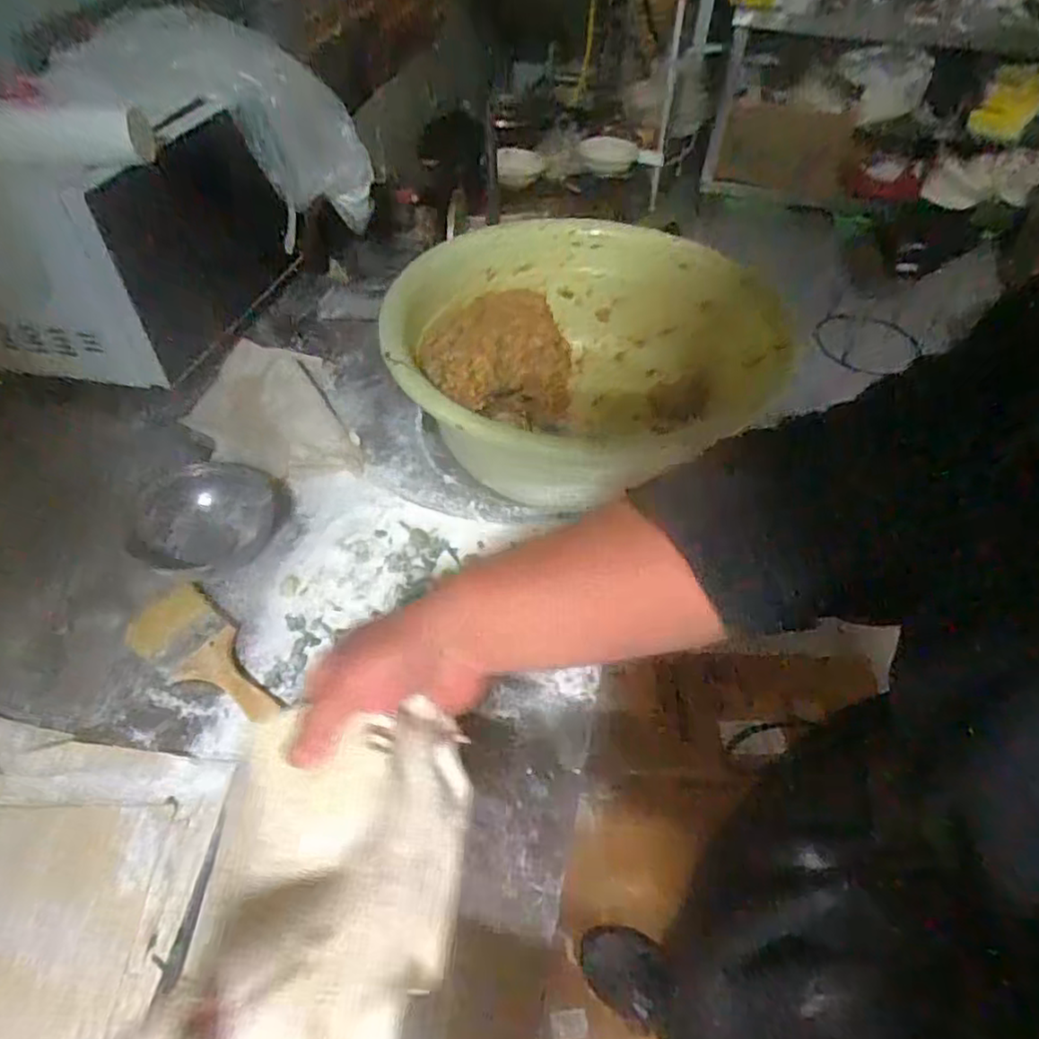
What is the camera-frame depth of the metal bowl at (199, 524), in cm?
75.0
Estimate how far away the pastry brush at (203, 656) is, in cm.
64.9
